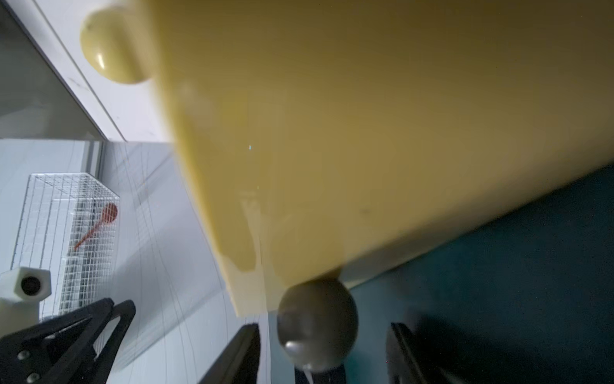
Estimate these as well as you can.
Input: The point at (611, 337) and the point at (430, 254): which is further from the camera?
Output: The point at (430, 254) is farther.
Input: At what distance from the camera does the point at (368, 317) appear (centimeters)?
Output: It's roughly 11.7 centimetres from the lens.
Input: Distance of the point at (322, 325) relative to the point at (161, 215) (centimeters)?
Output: 67.0 centimetres or so.
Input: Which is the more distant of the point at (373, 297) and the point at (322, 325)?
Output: My answer is the point at (373, 297).
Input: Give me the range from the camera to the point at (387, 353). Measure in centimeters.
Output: Depth: 9.1 centimetres.
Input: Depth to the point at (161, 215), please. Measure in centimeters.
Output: Its depth is about 64.2 centimetres.
